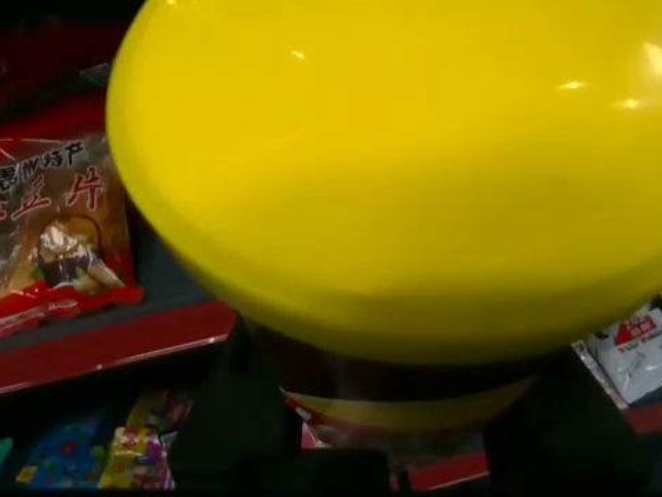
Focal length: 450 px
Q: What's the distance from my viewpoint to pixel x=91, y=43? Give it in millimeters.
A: 565
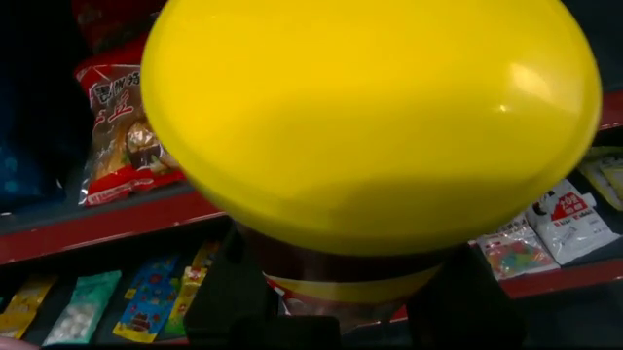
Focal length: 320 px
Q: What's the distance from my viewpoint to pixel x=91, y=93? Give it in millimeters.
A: 498
